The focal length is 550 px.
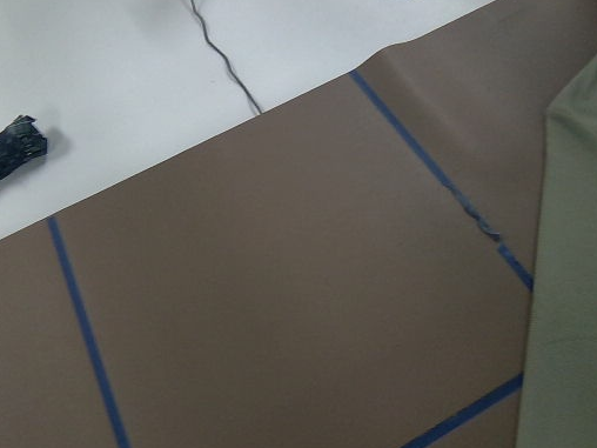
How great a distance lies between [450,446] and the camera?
47.7 cm

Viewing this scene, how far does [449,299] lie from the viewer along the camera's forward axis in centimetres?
53.8

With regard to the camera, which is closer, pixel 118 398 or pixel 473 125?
pixel 118 398

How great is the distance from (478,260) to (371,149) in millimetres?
171

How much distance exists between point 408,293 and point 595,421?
18.7 centimetres

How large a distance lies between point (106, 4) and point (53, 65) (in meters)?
0.157

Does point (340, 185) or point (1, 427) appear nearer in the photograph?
point (1, 427)

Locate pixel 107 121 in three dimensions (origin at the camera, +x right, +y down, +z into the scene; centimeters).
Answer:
(-28.9, -15.5, 81.4)

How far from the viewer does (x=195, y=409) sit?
19.88 inches

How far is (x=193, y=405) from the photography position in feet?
1.665

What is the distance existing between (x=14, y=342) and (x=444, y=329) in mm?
428

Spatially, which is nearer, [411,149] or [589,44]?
[411,149]

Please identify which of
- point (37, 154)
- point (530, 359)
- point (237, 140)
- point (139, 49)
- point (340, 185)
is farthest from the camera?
point (139, 49)

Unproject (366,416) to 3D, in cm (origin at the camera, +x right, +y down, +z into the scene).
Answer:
(6.0, 17.1, 49.2)

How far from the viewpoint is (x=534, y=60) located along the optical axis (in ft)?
2.210

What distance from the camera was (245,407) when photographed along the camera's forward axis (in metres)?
0.503

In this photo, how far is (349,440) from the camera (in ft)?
1.587

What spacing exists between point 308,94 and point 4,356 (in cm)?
44.7

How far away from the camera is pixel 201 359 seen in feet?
1.731

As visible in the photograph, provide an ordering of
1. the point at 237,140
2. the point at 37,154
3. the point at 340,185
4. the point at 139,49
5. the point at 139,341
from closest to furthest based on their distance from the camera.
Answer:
1. the point at 139,341
2. the point at 340,185
3. the point at 237,140
4. the point at 37,154
5. the point at 139,49

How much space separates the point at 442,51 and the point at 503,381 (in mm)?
407

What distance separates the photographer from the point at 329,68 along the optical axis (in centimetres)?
83.5

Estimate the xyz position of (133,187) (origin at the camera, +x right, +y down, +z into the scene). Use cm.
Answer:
(-19.2, -4.2, 62.9)
